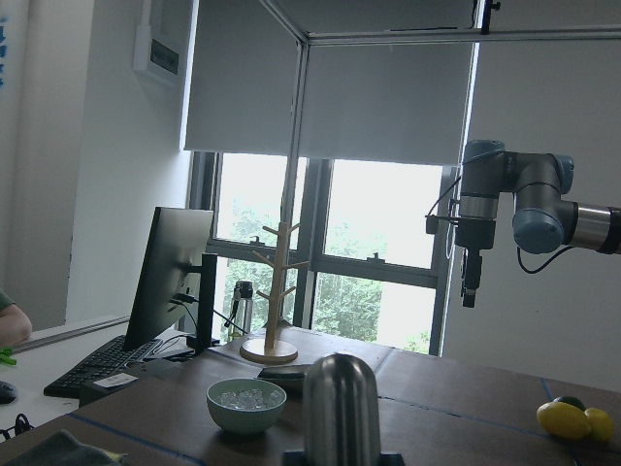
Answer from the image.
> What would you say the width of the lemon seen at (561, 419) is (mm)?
About 62 millimetres.
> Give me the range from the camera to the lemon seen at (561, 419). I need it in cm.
About 82.7 centimetres.
